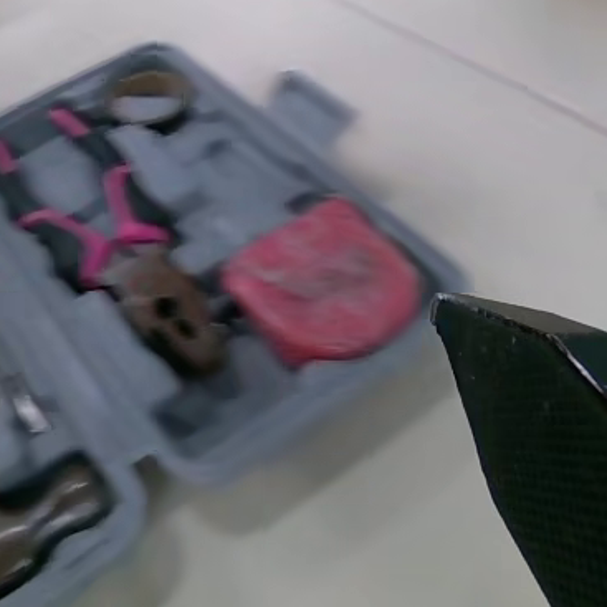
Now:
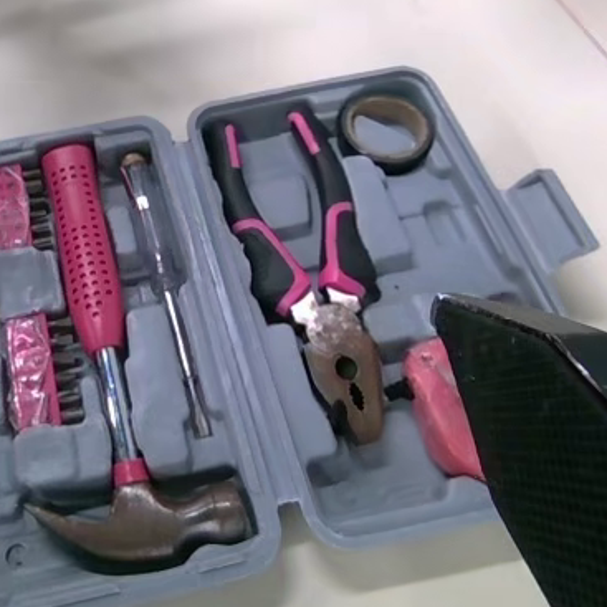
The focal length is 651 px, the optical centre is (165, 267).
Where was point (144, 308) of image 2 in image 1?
out of view
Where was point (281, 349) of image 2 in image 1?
[98, 314]
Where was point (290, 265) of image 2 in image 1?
[85, 236]
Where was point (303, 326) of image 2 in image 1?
[113, 286]
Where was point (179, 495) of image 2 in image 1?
[26, 500]
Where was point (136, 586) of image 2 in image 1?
out of view
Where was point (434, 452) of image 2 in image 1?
[277, 352]
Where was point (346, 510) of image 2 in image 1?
[212, 445]
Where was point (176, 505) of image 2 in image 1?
[24, 511]
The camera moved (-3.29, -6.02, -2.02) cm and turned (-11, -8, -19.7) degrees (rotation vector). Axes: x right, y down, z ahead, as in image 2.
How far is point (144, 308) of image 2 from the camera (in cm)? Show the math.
In image 1: out of view, so can't triangulate
Depth by eye ≈ 25.8 cm
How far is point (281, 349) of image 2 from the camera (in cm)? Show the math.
In image 1: (98, 314)
Lens distortion: small
Corrected for the turn = (98, 314) rotated by (11, 8, 19.7) degrees = (197, 181)
Shift in y = 181 − 349 = -168 px
Pixels from centre = 181 − 267 = -86 px
Depth = (focal length × move down − pixels from centre × move ahead) / shift = (651 × (-6.02) − (-86) × (-2.02)) / (-168) = (-3919.02 − 173.72) / (-168) = -4092.74 / (-168) = 24.4 cm
